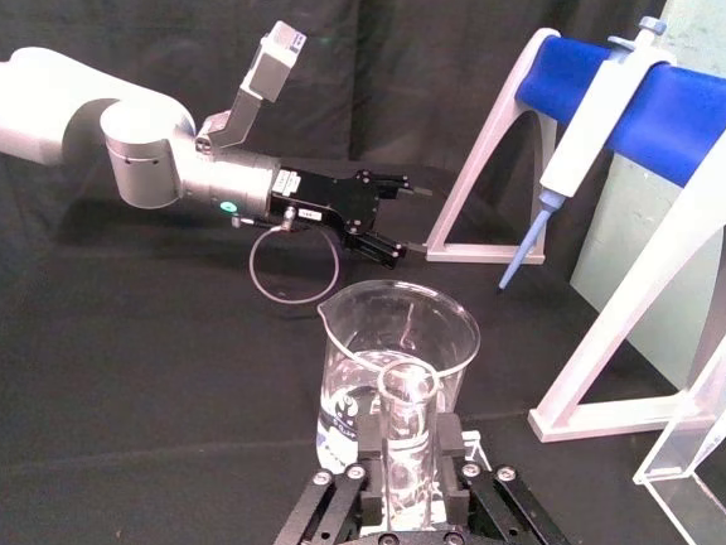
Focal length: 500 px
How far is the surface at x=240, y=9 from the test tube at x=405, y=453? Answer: That's roughly 777 mm.
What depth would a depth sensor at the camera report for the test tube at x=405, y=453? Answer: I'd estimate 142 mm.
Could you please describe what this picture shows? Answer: The picture shows a laboratory-style setup on a dark surface, where a gripper in the foreground holds a transparent tube near a glass beaker, while a silver and white robotic arm with a black gripper extends from the left and a pipette hangs from a blue and white stand on the right.
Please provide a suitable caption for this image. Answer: A robotic gripper holds a clear glass tube in front of a beaker, with another robotic arm and a pipette stand nearby.
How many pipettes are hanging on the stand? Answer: One pipette
